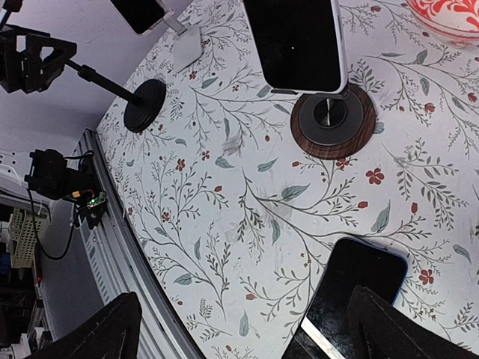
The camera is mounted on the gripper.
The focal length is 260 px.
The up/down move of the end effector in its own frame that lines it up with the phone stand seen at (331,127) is 3.1 cm up.
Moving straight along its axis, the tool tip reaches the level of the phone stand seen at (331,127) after 17.6 cm.
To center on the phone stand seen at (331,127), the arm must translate right.
